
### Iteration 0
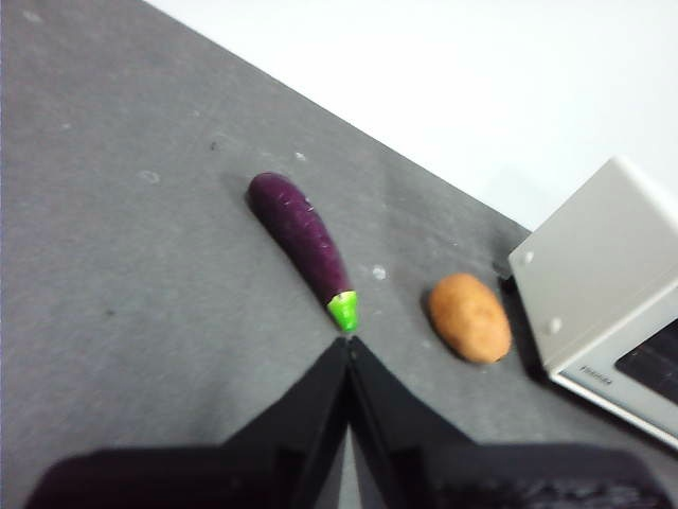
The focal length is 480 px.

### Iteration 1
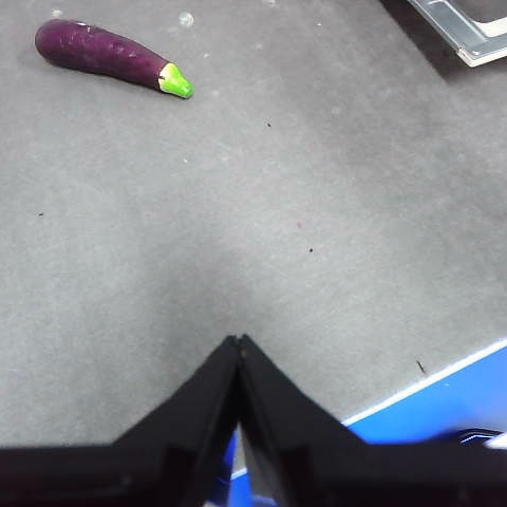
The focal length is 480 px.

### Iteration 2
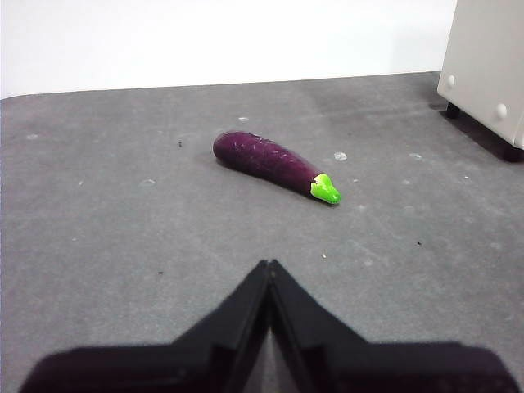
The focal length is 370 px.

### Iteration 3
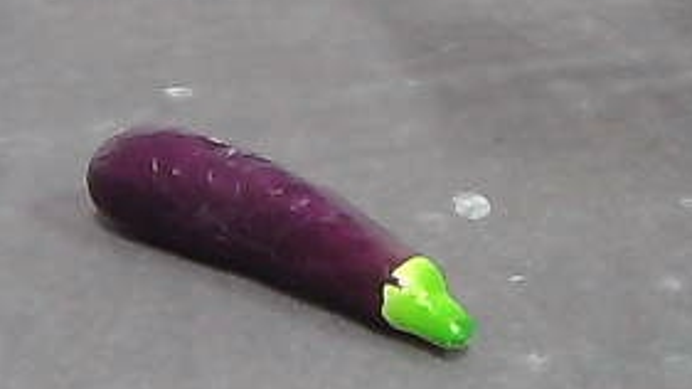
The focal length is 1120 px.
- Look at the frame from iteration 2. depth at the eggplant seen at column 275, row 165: 15 in
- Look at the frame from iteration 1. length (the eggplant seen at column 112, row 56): 6 in
